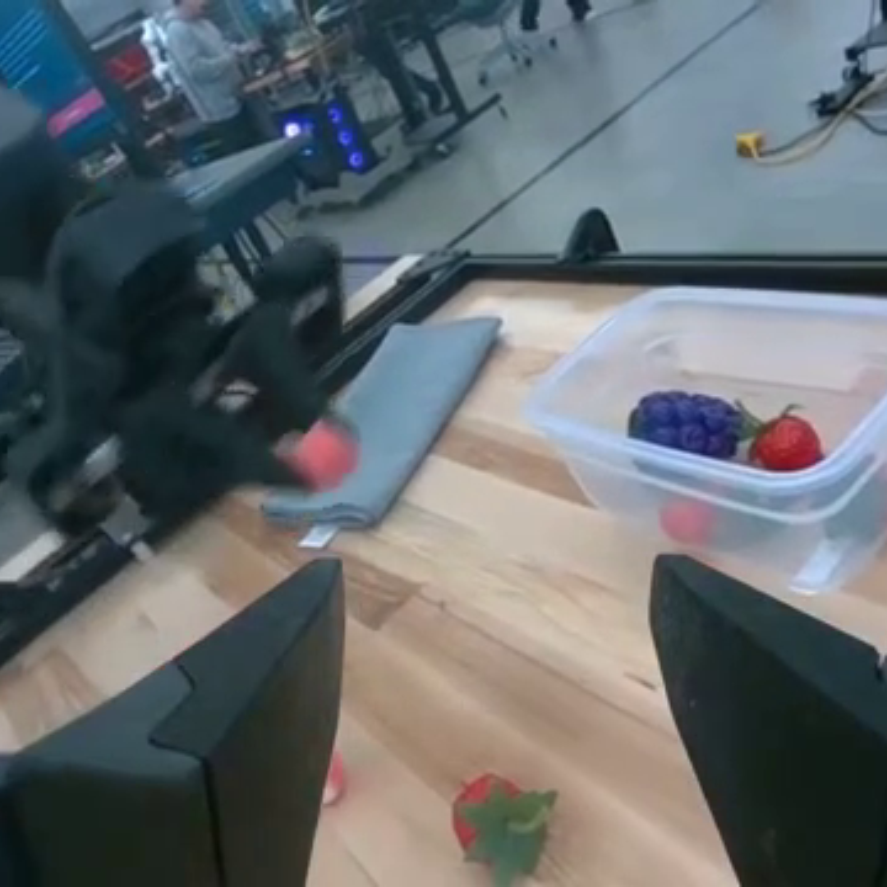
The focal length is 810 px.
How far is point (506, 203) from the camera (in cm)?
373.1
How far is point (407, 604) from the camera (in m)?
0.473
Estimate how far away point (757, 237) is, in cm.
248.8
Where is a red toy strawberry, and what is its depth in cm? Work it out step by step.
Pixel: (501, 814)
Edges: (454, 818), (544, 844)
Size in pixels = sqrt((544 - 454)^2 + (844 - 818)^2) = 94 px
True size ≈ 3.6 cm
Distance from the camera = focal length * true size / size in pixels = 810 * 3.6 / 94 = 31.0 cm
